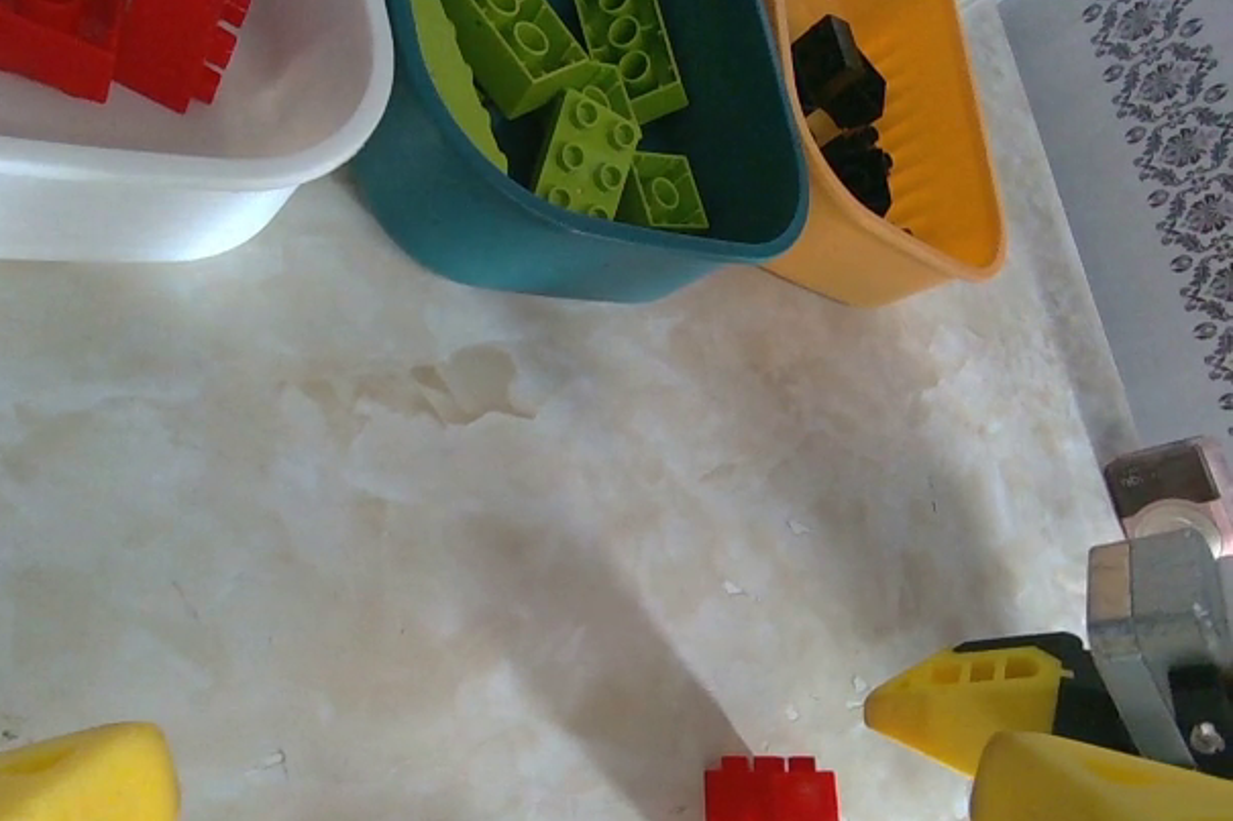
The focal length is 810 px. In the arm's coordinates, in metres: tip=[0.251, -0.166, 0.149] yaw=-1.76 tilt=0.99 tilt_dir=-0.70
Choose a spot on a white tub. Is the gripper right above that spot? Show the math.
White tub: pixel (43, 174)
Where the gripper would land: (242, 772)
Error right in the picture ≈ -0.068 m
Error up in the picture ≈ 0.102 m
Picture right, in the arm's axes = (cos(yaw), sin(yaw)) = (cos(-1.76), sin(-1.76)) = (-0.188, -0.982)
Picture up, in the arm's axes = (-sin(yaw), cos(yaw)) = (0.982, -0.188)
Move = error right · picture right + error up · picture up = -0.068 · (-0.188, -0.982) + 0.102 · (0.982, -0.188) = (0.113, 0.048) m
Target = tip + move = (0.251, -0.166) + (0.113, 0.048) = (0.364, -0.118) m
Length of the move = √(0.113² + 0.048²) = 0.123 m
Lined up (within 0.02 m)? 0.123 ≥ 0.02, so no
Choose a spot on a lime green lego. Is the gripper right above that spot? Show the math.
Lime green lego: pixel (624, 23)
Where the gripper would land: (242, 772)
Error right in the picture ≈ 0.098 m
Error up in the picture ≈ 0.287 m
Picture right, in the arm's axes = (cos(yaw), sin(yaw)) = (cos(-1.76), sin(-1.76)) = (-0.188, -0.982)
Picture up, in the arm's axes = (-sin(yaw), cos(yaw)) = (0.982, -0.188)
Move = error right · picture right + error up · picture up = 0.098 · (-0.188, -0.982) + 0.287 · (0.982, -0.188) = (0.263, -0.150) m
Target = tip + move = (0.251, -0.166) + (0.263, -0.150) = (0.514, -0.316) m
Length of the move = √(0.263² + (-0.150)²) = 0.303 m
Lined up (within 0.02 m)? 0.303 ≥ 0.02, so no
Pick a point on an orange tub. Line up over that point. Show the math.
Orange tub: pixel (859, 257)
Where the gripper would land: (242, 772)
Error right in the picture ≈ 0.215 m
Error up in the picture ≈ 0.214 m
Picture right, in the arm's axes = (cos(yaw), sin(yaw)) = (cos(-1.76), sin(-1.76)) = (-0.188, -0.982)
Picture up, in the arm's axes = (-sin(yaw), cos(yaw)) = (0.982, -0.188)
Move = error right · picture right + error up · picture up = 0.215 · (-0.188, -0.982) + 0.214 · (0.982, -0.188) = (0.170, -0.251) m
Target = tip + move = (0.251, -0.166) + (0.170, -0.251) = (0.421, -0.417) m
Length of the move = √(0.170² + (-0.251)²) = 0.303 m
Lined up before moving (within 0.02 m)? 0.303 ≥ 0.02, so no
